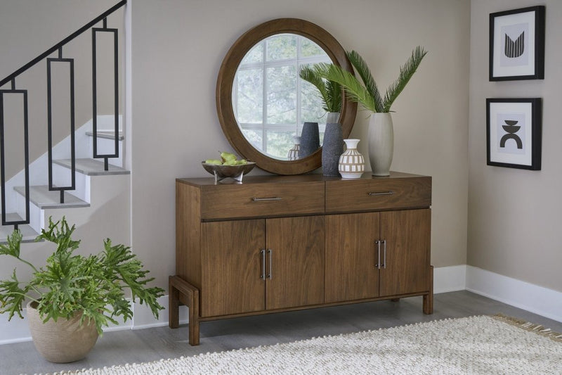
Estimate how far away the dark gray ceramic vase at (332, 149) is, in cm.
402.7
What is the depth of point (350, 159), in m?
3.924
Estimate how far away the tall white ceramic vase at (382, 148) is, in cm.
406.6
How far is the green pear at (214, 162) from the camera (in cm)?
369.1
